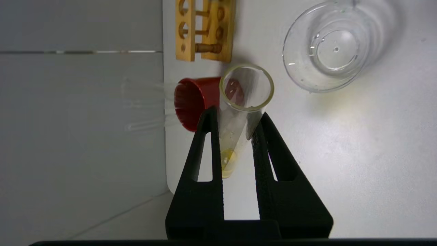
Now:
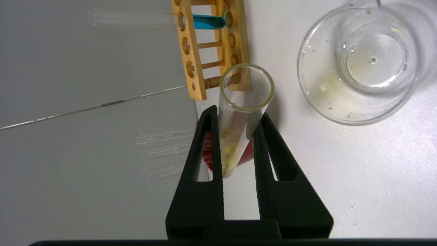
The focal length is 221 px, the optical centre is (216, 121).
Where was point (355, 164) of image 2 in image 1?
[309, 128]
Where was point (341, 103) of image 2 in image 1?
[310, 77]
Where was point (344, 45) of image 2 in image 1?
[318, 35]
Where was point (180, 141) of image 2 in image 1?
[144, 105]
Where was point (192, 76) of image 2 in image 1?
[182, 37]
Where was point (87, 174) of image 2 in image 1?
[40, 125]
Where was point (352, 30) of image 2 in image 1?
[326, 24]
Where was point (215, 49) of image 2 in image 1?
[201, 18]
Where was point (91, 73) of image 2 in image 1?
[59, 13]
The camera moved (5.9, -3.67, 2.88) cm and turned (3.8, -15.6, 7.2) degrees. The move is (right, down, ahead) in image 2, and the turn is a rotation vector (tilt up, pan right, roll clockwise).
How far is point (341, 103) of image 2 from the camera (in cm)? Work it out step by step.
In image 1: (310, 77)
Lens distortion: small
Corrected for the turn = (310, 77) rotated by (-3.8, 15.6, -7.2) degrees = (383, 69)
Shift in x = 383 - 341 = 42 px
Pixels from centre = 383 - 216 = 167 px
Depth = (focal length × move right - pixels from centre × move ahead) / shift = (221 × 5.9 - 167 × 2.88) / 42 = (1303.9 - 480.96) / 42 = 822.94 / 42 = 19.6 cm
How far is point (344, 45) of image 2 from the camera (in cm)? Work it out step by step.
In image 1: (318, 35)
Lens distortion: small
Corrected for the turn = (318, 35) rotated by (-3.8, 15.6, -7.2) degrees = (386, 20)
Shift in x = 386 - 344 = 42 px
Pixels from centre = 386 - 216 = 170 px
Depth = (focal length × move right - pixels from centre × move ahead) / shift = (221 × 5.9 - 170 × 2.88) / 42 = (1303.9 - 489.6) / 42 = 814.3 / 42 = 19.4 cm
